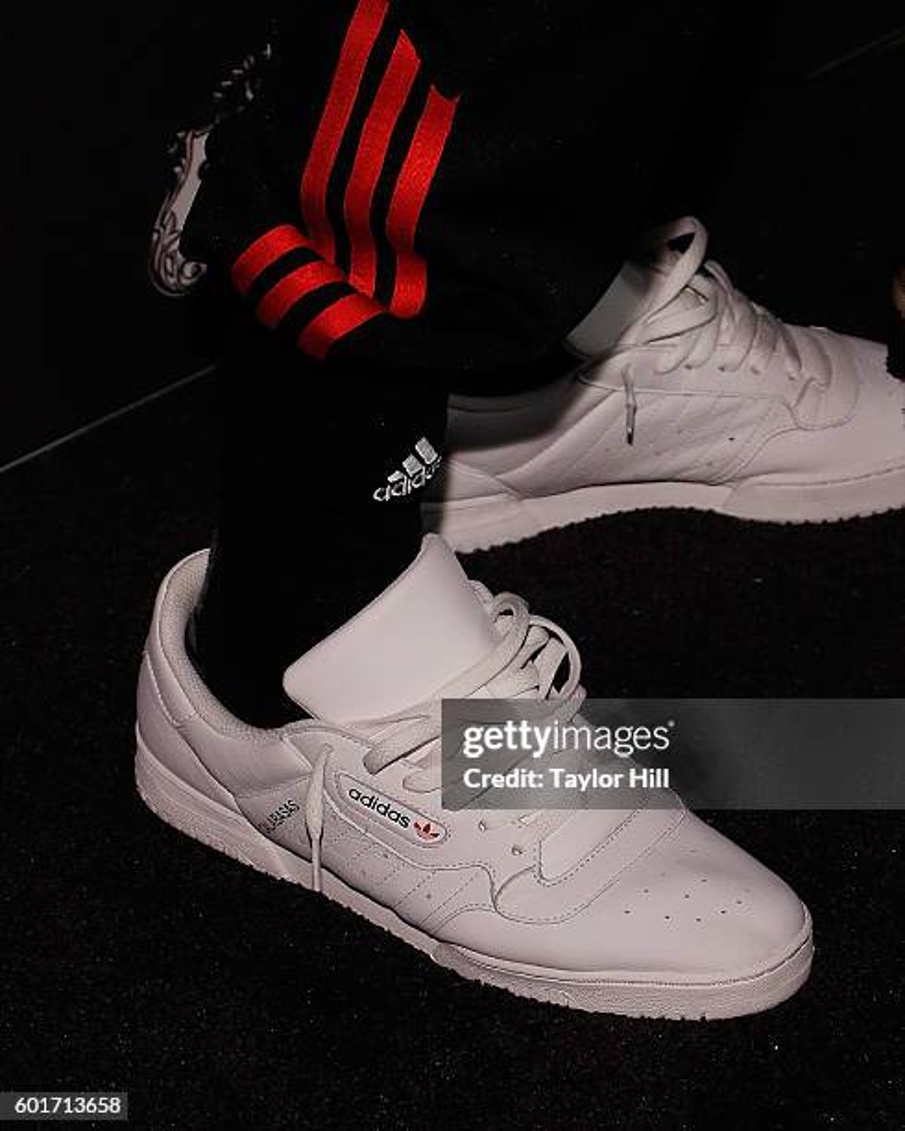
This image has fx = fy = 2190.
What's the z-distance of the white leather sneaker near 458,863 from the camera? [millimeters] 843 mm
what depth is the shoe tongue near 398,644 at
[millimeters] 819 mm
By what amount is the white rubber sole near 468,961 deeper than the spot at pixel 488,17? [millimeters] 183 mm
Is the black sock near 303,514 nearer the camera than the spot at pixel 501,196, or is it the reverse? the spot at pixel 501,196
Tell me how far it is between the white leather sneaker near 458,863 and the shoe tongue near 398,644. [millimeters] 92 mm
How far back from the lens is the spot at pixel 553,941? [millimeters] 836 mm
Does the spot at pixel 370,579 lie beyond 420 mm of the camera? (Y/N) Y
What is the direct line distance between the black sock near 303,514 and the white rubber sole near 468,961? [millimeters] 192 mm
